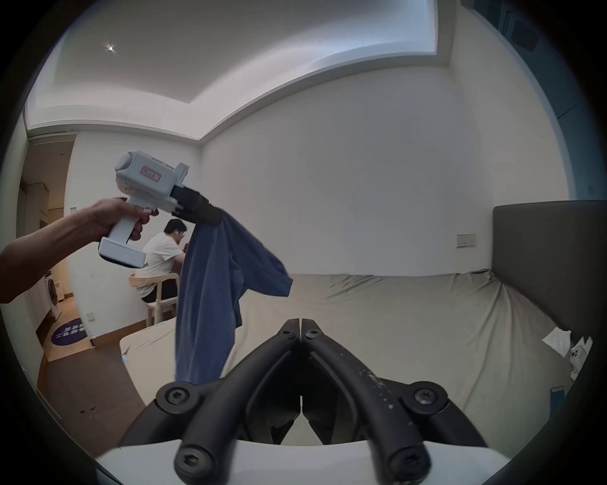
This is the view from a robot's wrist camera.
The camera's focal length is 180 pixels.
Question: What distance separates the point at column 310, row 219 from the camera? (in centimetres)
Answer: 155.3 centimetres

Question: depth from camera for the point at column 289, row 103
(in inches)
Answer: 58.2 inches

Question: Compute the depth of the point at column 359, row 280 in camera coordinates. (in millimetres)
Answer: 1297 millimetres

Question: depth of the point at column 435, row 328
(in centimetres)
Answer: 55.5 centimetres

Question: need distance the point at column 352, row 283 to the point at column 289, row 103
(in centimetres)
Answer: 181.0 centimetres

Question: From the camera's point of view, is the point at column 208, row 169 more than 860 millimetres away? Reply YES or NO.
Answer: YES

